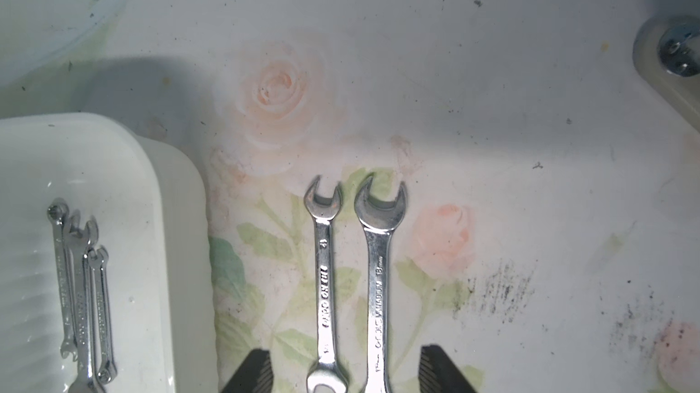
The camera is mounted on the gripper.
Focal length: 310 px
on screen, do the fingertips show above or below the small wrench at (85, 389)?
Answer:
above
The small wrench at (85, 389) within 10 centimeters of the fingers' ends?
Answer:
no
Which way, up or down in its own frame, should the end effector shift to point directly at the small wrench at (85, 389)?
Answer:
down
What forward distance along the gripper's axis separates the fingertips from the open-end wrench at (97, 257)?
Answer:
13.0 centimeters
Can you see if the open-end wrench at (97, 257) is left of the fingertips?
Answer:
yes
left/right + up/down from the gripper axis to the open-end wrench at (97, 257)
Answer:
left: 19.2 centimeters; down: 7.1 centimeters
